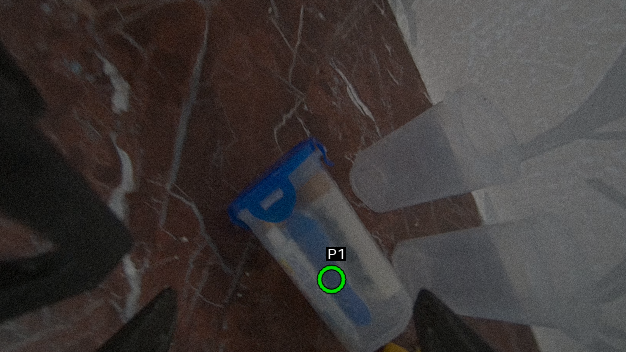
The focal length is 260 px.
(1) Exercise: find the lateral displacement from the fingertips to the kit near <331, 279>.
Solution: right by 1.1 in
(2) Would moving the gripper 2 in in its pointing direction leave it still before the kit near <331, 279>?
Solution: yes
